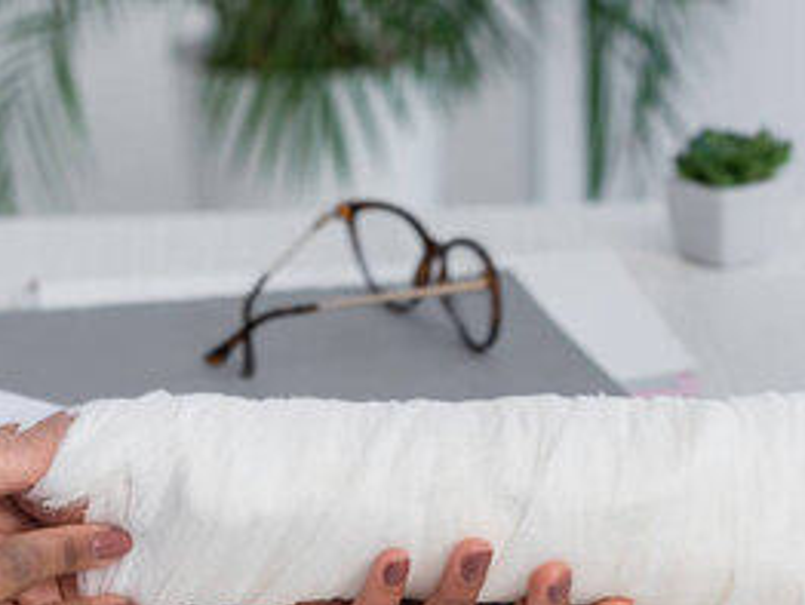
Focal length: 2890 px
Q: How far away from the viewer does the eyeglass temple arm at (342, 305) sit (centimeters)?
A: Approximately 114.3 cm.
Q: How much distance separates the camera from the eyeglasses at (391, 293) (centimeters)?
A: Approximately 114.6 cm.
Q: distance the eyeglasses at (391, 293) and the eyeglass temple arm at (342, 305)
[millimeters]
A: Approximately 20 mm.
